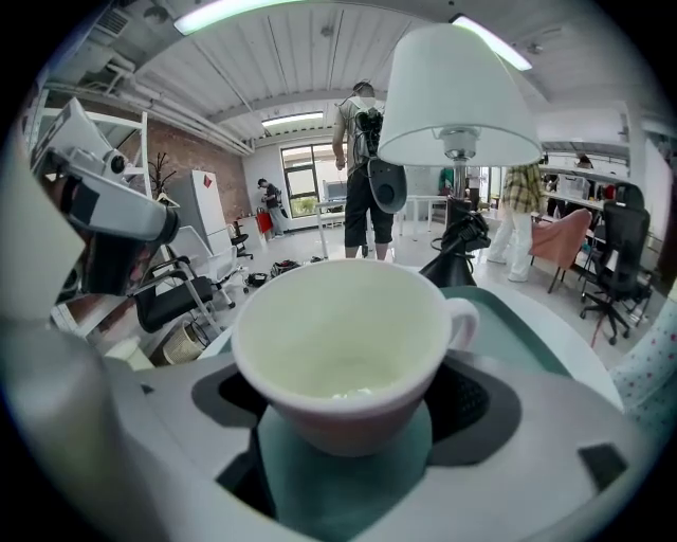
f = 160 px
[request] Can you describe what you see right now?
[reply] A pale cup sits between the gripper's jaws in front of a white-shaded lamp, with several people, chairs and another robot arm in the room behind.
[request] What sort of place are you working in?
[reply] You are in a bright indoor workspace with a white ceiling, a brick wall, desks and office chairs.
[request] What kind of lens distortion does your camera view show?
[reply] Strong fisheye distortion with dark corners
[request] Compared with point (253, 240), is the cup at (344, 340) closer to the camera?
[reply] yes
